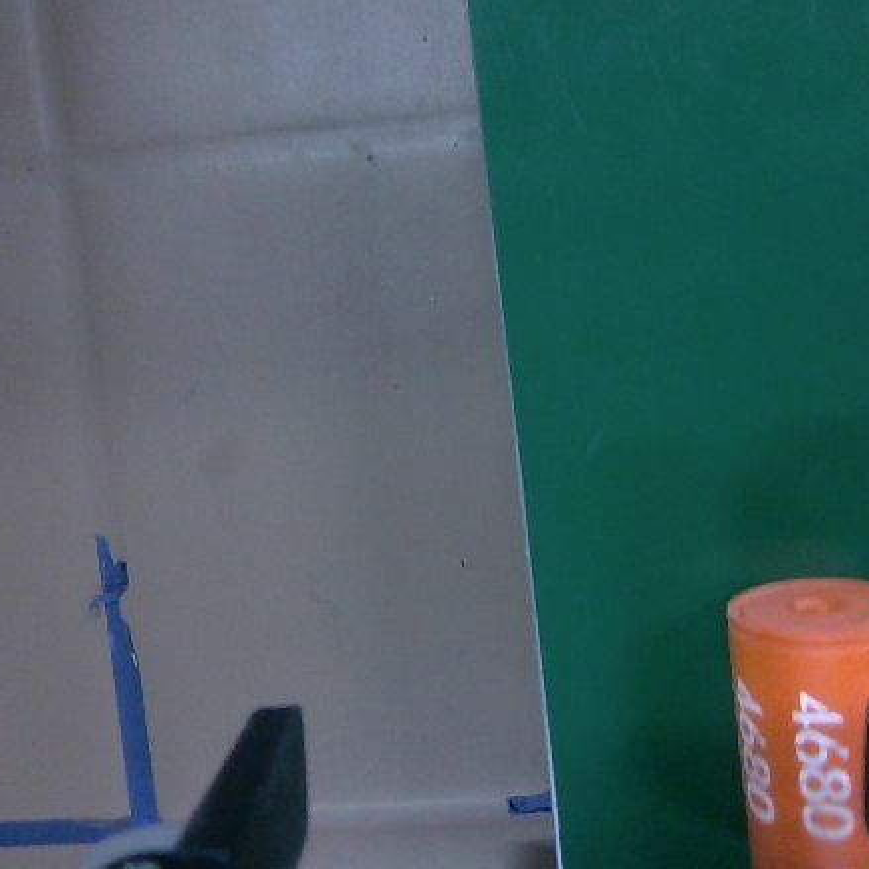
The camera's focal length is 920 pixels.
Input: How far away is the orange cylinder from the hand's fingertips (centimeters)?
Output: 6.9 centimetres
